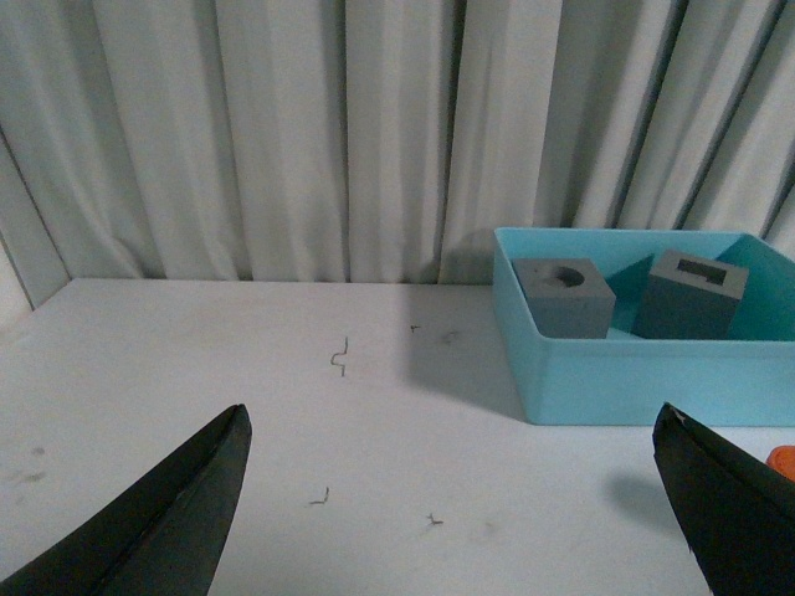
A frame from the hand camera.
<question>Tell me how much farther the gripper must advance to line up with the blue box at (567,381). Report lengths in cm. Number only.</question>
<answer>25.5</answer>
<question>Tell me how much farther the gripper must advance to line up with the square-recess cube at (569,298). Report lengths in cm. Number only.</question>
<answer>35.0</answer>
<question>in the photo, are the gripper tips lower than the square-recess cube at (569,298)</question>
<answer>yes</answer>
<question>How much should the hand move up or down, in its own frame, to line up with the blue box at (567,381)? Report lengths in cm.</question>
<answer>down 19.8</answer>
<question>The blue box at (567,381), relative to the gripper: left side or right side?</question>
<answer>right</answer>
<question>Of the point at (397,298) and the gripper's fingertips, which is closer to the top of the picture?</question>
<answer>the point at (397,298)</answer>
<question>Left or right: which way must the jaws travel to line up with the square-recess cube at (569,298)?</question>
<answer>right</answer>
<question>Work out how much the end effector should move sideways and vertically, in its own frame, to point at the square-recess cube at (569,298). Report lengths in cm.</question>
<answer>right 16.3; down 17.0</answer>
